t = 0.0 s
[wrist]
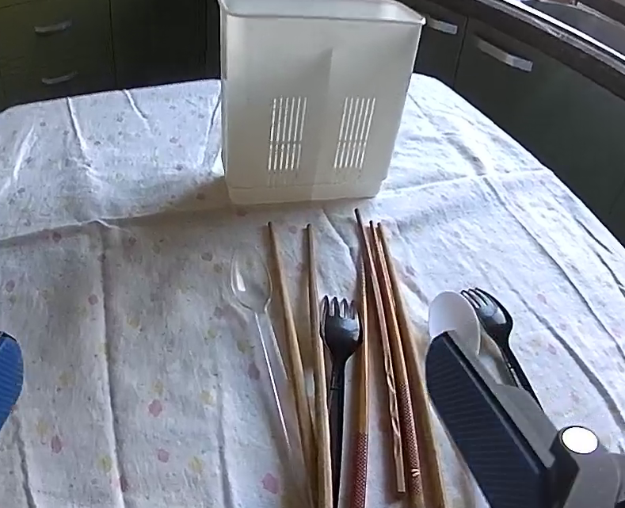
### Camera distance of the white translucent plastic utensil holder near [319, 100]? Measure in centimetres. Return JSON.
{"result_cm": 33.6}

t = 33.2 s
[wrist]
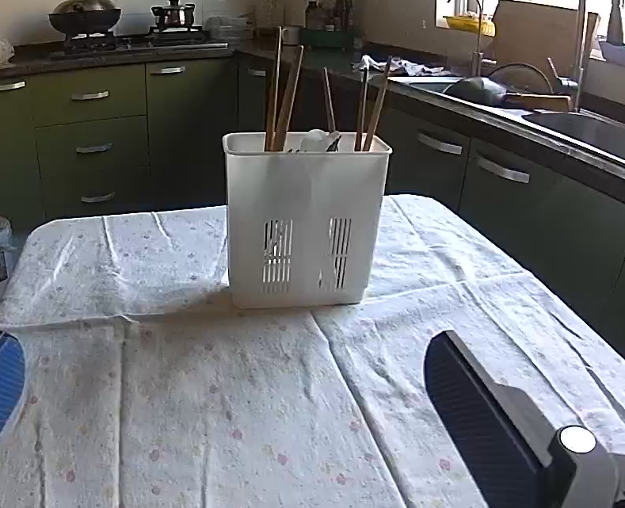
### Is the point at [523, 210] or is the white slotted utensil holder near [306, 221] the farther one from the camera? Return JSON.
{"result": "point at [523, 210]"}

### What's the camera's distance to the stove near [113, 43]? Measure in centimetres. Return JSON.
{"result_cm": 183.1}

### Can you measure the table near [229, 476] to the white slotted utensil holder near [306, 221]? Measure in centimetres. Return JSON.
{"result_cm": 22.4}

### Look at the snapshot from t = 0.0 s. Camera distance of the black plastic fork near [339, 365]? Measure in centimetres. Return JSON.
{"result_cm": 28.5}

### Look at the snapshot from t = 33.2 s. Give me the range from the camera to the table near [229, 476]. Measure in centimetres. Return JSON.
{"result_cm": 29.9}

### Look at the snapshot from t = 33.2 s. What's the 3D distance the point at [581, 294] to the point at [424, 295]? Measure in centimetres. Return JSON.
{"result_cm": 46.6}

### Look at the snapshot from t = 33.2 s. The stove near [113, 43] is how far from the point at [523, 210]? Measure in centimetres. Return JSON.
{"result_cm": 178.1}

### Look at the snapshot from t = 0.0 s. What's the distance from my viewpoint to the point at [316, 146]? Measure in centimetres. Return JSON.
{"result_cm": 36.4}

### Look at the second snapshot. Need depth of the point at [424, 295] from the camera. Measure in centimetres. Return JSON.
{"result_cm": 50.0}

